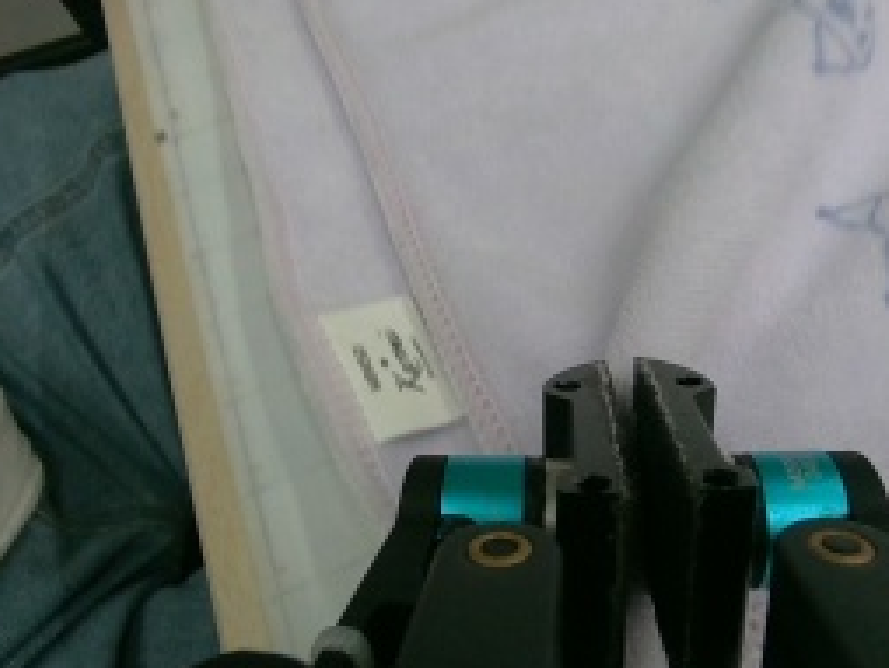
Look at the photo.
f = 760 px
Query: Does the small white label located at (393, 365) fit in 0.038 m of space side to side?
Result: Yes.
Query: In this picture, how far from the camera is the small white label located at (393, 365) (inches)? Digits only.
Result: 6
